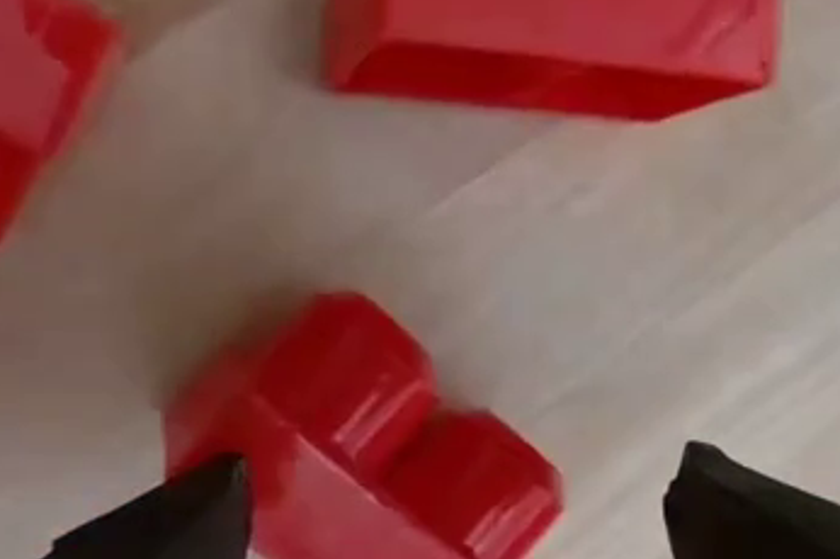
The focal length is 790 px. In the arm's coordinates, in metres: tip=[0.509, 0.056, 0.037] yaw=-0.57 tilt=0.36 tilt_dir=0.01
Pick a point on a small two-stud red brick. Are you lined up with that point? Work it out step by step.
Small two-stud red brick: at (362, 475)
Where the gripper would land: (409, 441)
Gap right in the image ≈ -0.009 m
Gap up in the image ≈ -0.003 m
Image right, in the arm's axes = (cos(yaw), sin(yaw)) = (cos(-0.57), sin(-0.57)) = (0.842, -0.540)
Image up, in the arm's axes = (-sin(yaw), cos(yaw)) = (0.540, 0.842)
Move = gap right · image right + gap up · image up = -0.009 · (0.842, -0.540) + (-0.003) · (0.540, 0.842) = (-0.009, 0.002) m
Target = tip + move = (0.509, 0.056) + (-0.009, 0.002) = (0.500, 0.058) m
Distance to move = √((-0.009)² + 0.002²) = 0.009 m
Lined up (within 0.02 m)? 0.009 < 0.02, so yes
